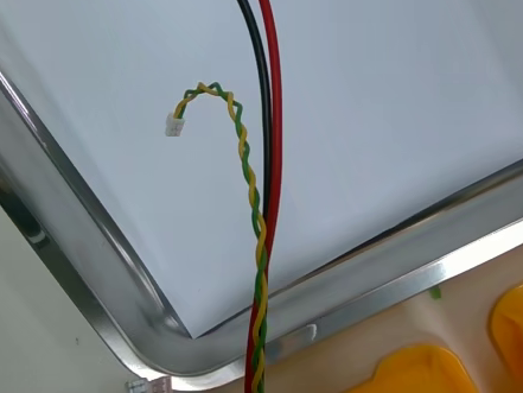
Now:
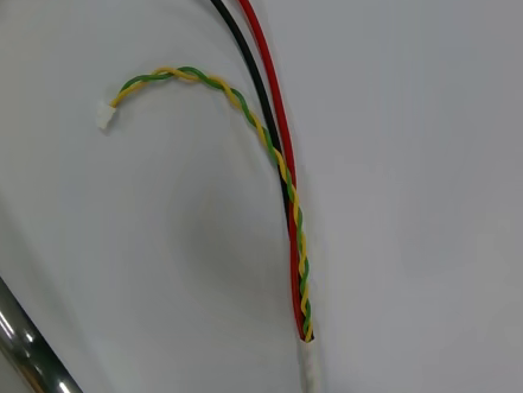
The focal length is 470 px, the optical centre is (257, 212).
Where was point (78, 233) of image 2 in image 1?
[79, 83]
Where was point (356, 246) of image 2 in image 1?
[244, 74]
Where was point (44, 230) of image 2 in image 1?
[60, 84]
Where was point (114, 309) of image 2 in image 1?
[105, 132]
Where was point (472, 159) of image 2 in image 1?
[305, 9]
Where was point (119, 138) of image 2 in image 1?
[95, 21]
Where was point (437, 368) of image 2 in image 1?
[313, 156]
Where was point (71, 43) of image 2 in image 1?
out of view
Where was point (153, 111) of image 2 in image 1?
[112, 2]
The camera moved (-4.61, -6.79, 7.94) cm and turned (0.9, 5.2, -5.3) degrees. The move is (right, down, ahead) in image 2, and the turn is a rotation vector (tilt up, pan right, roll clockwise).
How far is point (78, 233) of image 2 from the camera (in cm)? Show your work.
Match in image 1: (79, 83)
Lens distortion: small
With the camera's turn undone = (79, 83) rotated by (-0.9, -5.2, 5.3) degrees = (42, 68)
Parallax in y = 68 − 233 = -165 px
Pixels from centre = 68 − 212 = -144 px
Depth = (focal length × move down − pixels from centre × move ahead) ÷ parallax = (470 × (-6.79) − (-144) × 7.94) ÷ (-165) = (-3191.3 − (-1143.36)) ÷ (-165) = -2047.94 ÷ (-165) = 12.4 cm
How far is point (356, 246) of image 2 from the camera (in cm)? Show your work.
Match in image 1: (244, 74)
Lens distortion: small
With the camera's turn undone = (244, 74) rotated by (-0.9, -5.2, 5.3) degrees = (214, 79)
Parallax in y = 79 − 246 = -167 px
Pixels from centre = 79 − 212 = -133 px
Depth = (focal length × move down − pixels from centre × move ahead) ÷ parallax = (470 × (-6.79) − (-133) × 7.94) ÷ (-167) = (-3191.3 − (-1056.02)) ÷ (-167) = -2135.28 ÷ (-167) = 12.8 cm
